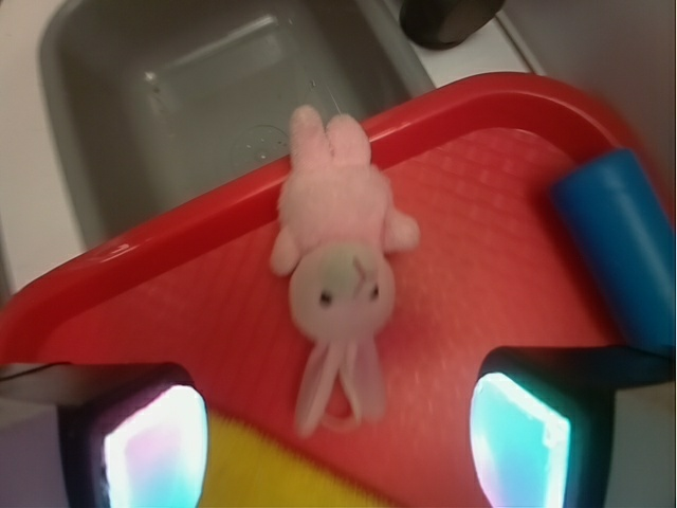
Relative to the camera, the point at (225, 412) sits at a depth of 154mm.
The depth at the point at (641, 302) is 133mm.
The point at (264, 342) appears at a camera distance of 158mm.
The point at (23, 189) and the point at (639, 223) differ in depth, and the closer of them is the point at (639, 223).
From where the picture was taken, the point at (614, 254) is about 139mm away.
